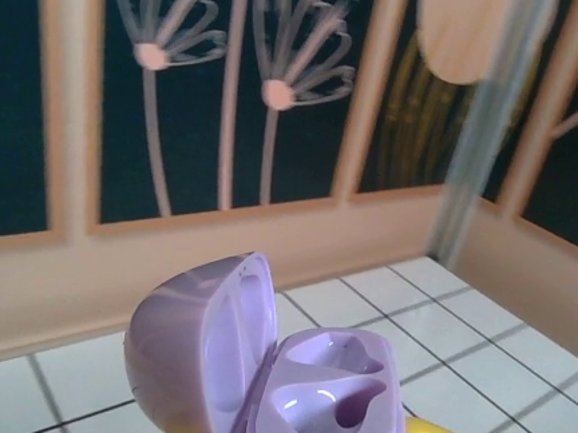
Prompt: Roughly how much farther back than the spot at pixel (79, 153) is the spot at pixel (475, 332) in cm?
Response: The front-to-back separation from the spot at pixel (79, 153) back to the spot at pixel (475, 332) is 18.8 cm.

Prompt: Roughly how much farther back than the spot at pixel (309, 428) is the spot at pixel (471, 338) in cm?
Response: The front-to-back separation from the spot at pixel (309, 428) back to the spot at pixel (471, 338) is 59.6 cm.

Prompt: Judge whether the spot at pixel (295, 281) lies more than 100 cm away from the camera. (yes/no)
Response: No

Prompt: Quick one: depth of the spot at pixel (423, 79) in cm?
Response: Relative to the camera, the spot at pixel (423, 79) sits at a depth of 71.9 cm.

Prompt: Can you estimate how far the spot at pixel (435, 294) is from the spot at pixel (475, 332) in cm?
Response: Measured point to point, the spot at pixel (475, 332) and the spot at pixel (435, 294) are 8.8 cm apart.

